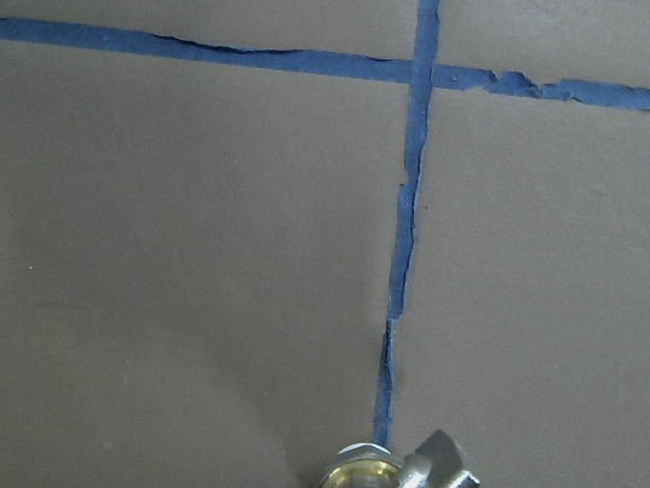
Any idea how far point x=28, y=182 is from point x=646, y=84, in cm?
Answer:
around 26.5 cm
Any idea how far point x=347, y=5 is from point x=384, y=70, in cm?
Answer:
around 3.2 cm
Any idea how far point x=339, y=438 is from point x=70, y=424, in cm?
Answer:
around 11.3 cm
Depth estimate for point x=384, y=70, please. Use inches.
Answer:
around 9.5 in
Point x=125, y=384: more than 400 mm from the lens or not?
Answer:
no
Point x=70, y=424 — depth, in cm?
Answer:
around 23.6 cm
